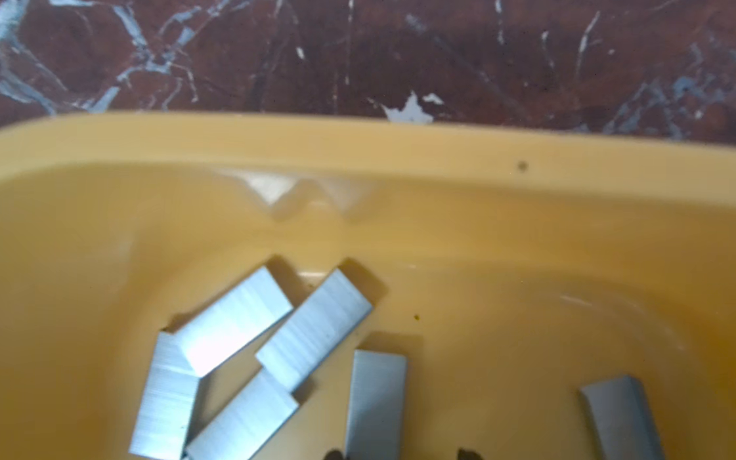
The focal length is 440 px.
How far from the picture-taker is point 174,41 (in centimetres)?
12.5

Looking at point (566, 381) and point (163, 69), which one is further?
point (163, 69)

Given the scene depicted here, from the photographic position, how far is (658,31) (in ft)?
0.349

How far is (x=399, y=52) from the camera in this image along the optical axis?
0.379 ft

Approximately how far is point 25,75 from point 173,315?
0.079 metres

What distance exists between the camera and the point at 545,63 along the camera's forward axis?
0.110 metres

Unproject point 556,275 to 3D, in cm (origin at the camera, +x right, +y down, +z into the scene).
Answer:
(4.4, 1.0, 10.1)

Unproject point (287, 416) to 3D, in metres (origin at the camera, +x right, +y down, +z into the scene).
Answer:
(-0.019, 0.041, 0.108)

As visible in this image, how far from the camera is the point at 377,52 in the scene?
116 millimetres

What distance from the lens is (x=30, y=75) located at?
0.130 m

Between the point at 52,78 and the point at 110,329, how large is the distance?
0.238ft

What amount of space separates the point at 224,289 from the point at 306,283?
2.0 cm

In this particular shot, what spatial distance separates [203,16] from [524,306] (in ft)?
0.366

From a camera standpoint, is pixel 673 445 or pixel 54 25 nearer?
pixel 673 445

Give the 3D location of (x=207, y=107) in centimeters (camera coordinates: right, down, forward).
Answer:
(-4.3, -3.1, 12.2)

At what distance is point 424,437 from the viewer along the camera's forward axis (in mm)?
108

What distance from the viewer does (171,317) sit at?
114 mm

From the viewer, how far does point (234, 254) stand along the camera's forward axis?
109 millimetres

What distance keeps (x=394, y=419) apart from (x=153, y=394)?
0.059m

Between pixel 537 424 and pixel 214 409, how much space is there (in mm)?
79
